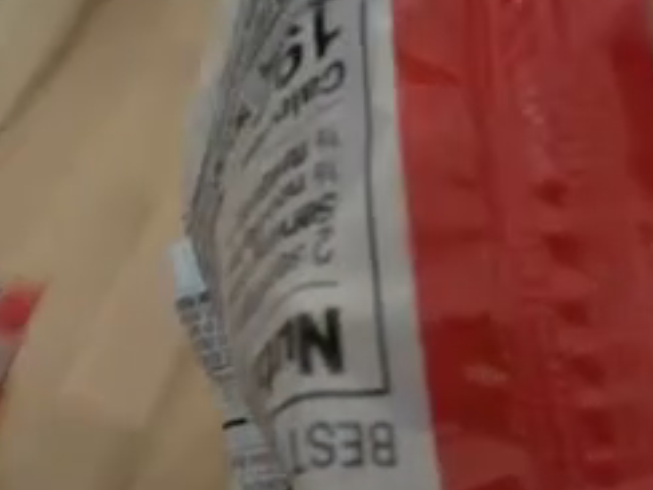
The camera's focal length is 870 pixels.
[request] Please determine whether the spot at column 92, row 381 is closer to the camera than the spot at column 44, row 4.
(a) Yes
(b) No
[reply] (a)
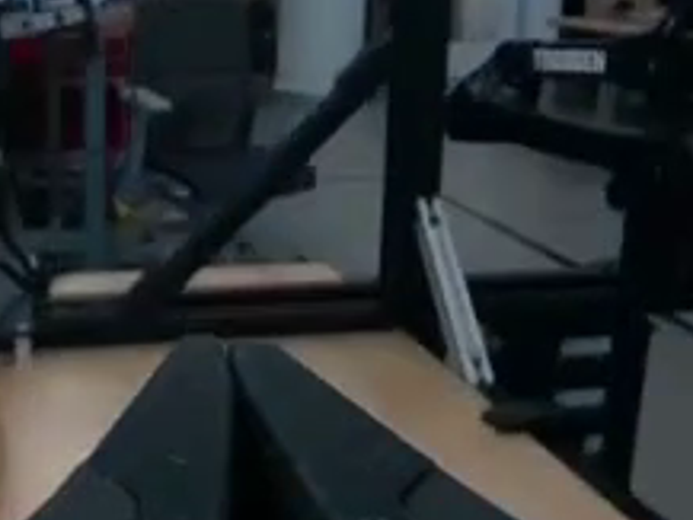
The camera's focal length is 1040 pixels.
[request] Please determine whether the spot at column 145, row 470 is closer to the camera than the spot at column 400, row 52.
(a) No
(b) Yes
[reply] (b)
